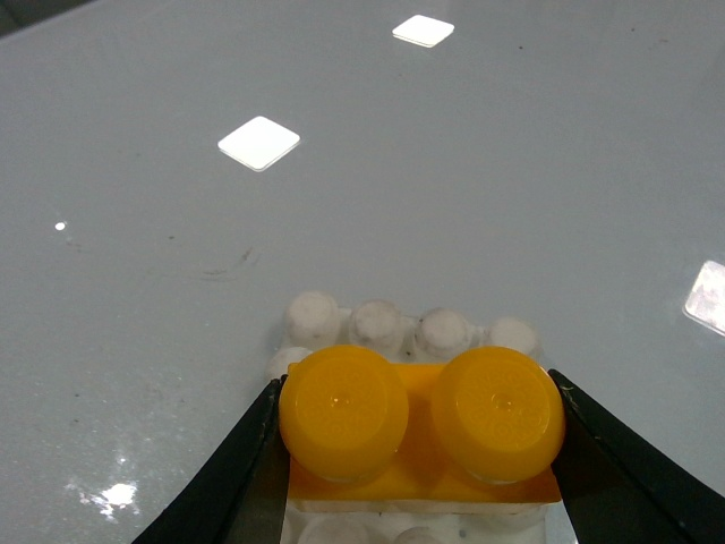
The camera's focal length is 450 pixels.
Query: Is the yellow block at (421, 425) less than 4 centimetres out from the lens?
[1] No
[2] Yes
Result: [1] No
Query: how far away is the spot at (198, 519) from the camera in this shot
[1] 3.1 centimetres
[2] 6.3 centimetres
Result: [2] 6.3 centimetres
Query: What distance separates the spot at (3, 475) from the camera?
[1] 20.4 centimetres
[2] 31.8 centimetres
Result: [1] 20.4 centimetres
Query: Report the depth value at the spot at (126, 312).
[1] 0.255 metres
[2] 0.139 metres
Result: [1] 0.255 metres
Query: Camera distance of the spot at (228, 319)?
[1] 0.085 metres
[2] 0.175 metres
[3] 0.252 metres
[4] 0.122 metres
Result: [3] 0.252 metres
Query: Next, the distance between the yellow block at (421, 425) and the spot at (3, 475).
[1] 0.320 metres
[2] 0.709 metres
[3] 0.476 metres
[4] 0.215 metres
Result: [4] 0.215 metres
